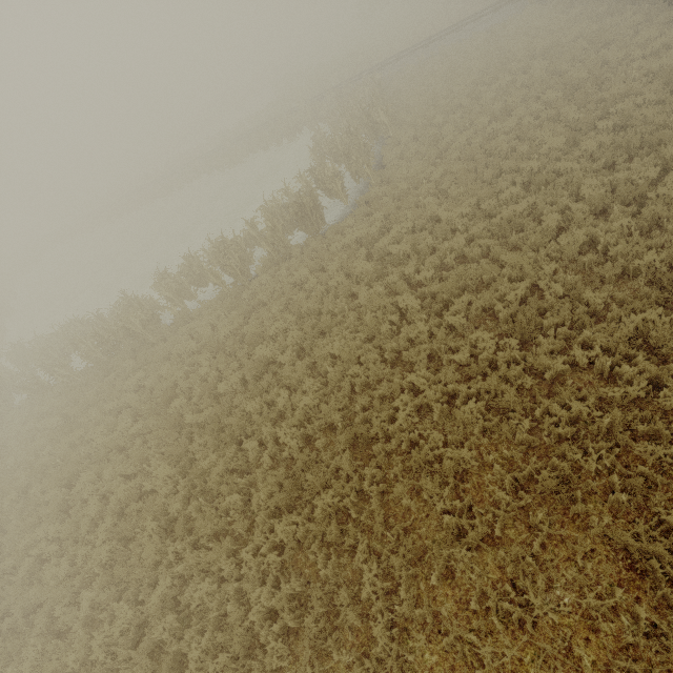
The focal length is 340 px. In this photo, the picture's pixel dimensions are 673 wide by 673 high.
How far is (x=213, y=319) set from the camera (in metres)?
14.3

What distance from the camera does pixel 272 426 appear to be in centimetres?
909

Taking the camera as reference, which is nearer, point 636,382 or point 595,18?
point 636,382

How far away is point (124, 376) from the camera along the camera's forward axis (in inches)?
575

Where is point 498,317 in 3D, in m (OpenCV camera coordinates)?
(4.07, -0.49, 8.43)

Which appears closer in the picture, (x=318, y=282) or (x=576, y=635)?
(x=576, y=635)

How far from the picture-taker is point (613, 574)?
4.66m

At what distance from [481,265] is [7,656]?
50.3 feet

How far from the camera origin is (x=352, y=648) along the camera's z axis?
5309mm

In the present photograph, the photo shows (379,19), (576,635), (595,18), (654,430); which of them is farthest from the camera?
(379,19)

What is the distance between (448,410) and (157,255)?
27.0 metres

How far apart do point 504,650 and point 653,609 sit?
204 cm

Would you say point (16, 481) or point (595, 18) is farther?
point (595, 18)

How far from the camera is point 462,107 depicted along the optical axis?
17.0 meters

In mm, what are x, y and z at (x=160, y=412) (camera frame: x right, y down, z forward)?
(-6285, 2721, 12008)

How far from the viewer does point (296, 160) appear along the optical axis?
25672mm

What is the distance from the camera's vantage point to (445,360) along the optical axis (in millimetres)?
8133

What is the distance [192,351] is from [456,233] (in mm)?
10972

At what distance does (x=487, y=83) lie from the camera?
16969 millimetres

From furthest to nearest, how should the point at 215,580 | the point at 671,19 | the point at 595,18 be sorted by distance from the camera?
the point at 595,18 → the point at 671,19 → the point at 215,580

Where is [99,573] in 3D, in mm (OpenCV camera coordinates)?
(-6227, 6227, 8836)

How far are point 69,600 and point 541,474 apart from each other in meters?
11.5
